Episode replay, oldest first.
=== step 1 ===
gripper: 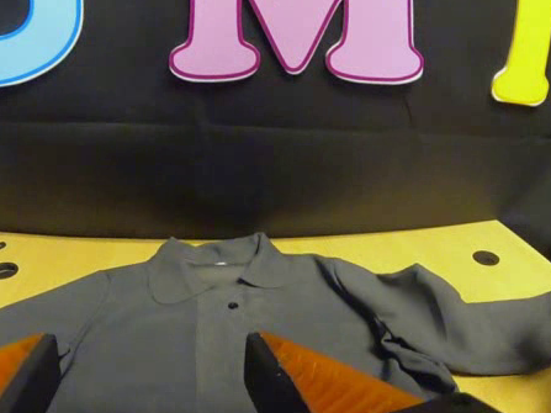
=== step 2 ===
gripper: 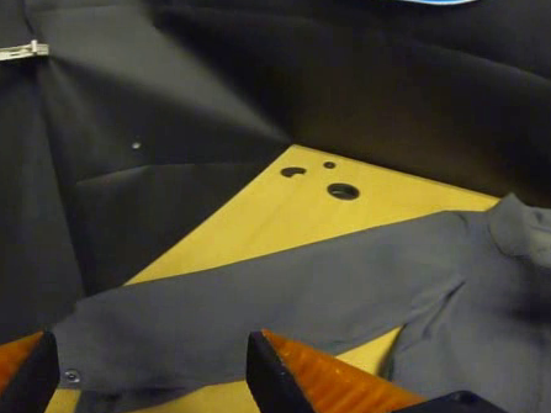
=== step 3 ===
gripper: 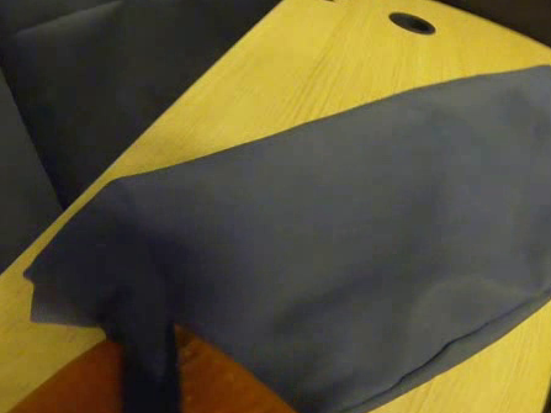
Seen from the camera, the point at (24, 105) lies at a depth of 0.43 m.
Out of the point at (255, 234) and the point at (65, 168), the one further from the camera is the point at (65, 168).
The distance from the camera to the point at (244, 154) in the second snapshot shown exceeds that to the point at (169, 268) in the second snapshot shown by 0.30 m.
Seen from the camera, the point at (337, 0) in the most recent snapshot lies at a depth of 0.40 m.
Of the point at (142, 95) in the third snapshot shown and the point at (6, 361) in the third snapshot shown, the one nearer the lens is the point at (6, 361) in the third snapshot shown.
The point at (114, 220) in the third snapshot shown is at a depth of 0.17 m.
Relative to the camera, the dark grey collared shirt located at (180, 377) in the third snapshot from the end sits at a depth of 0.39 m.
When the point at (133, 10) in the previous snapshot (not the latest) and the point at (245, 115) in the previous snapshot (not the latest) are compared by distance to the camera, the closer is the point at (133, 10) in the previous snapshot (not the latest).
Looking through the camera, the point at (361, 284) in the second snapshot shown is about 0.44 m away.
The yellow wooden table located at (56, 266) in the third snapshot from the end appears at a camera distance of 0.55 m.
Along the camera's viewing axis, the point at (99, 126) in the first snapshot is 0.50 m out.
